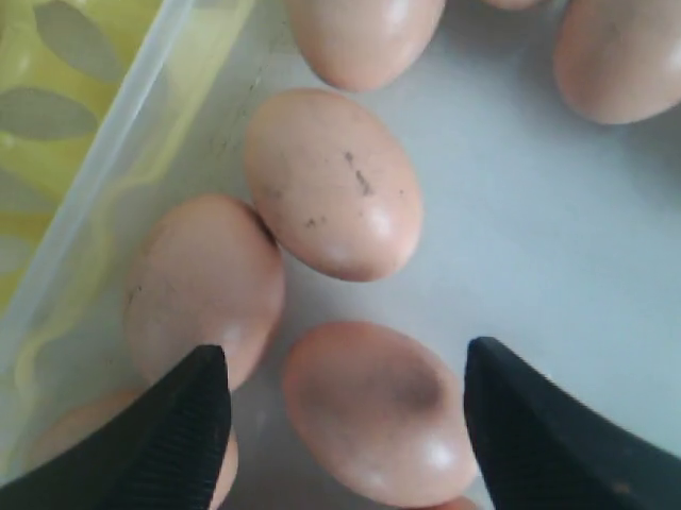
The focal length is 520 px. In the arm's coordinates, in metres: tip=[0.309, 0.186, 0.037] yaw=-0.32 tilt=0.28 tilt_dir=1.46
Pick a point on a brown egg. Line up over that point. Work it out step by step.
Brown egg: pixel (332, 180)
Spot straight below the gripper: (347, 363)
Gap right in the picture ≈ -0.005 m
Gap up in the picture ≈ 0.047 m
Picture right, in the arm's axes = (cos(yaw), sin(yaw)) = (cos(-0.32), sin(-0.32)) = (0.949, -0.315)
Picture up, in the arm's axes = (-sin(yaw), cos(yaw)) = (0.315, 0.949)
Move = gap right × picture right + gap up × picture up = -0.005 × (0.949, -0.315) + 0.047 × (0.315, 0.949) = (0.010, 0.046) m
New position = tip + move = (0.309, 0.186) + (0.010, 0.046) = (0.319, 0.232) m
Length of the move = √(0.010² + 0.046²) = 0.047 m
Already lined up (within 0.02 m)? 0.047 ≥ 0.02, so no
